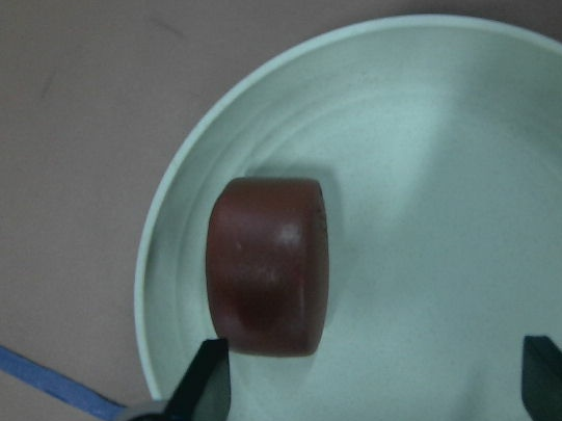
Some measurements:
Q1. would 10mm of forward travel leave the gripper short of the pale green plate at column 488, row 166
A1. yep

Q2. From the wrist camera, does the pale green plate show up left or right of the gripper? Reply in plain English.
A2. I'm going with right.

